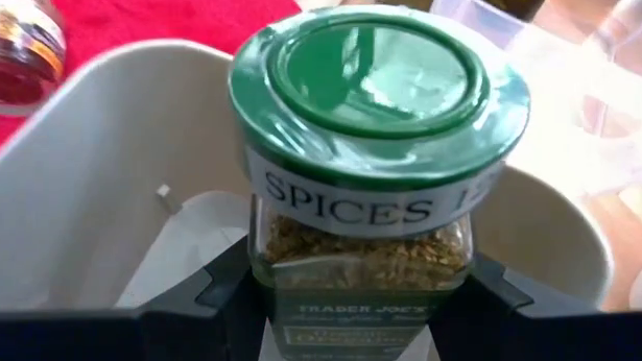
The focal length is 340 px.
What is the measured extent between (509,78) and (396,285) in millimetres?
42

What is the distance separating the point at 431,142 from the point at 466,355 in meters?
0.06

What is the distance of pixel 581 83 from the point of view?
23.6cm

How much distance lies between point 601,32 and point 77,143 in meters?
0.35

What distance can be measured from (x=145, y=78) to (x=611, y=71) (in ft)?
1.00

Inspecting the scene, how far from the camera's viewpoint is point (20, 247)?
3.13 inches

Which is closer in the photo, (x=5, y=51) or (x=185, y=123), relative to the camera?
(x=185, y=123)

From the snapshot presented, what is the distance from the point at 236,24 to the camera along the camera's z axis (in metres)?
0.20

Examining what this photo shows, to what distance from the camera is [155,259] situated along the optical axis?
13.5 cm

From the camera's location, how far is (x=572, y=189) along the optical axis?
19.3 centimetres

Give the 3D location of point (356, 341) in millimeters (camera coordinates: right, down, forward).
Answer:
(10, 44, 92)

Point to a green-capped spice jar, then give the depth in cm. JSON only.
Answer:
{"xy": [374, 162], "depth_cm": 4.6}

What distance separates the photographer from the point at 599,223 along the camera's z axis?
183 mm

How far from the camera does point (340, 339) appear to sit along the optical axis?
9.0cm

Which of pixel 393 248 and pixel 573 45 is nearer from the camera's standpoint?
pixel 393 248

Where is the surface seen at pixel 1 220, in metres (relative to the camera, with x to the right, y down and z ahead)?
(-0.071, 0.009, 0.073)

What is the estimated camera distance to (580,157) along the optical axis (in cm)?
20.5

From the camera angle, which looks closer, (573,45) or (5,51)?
(5,51)
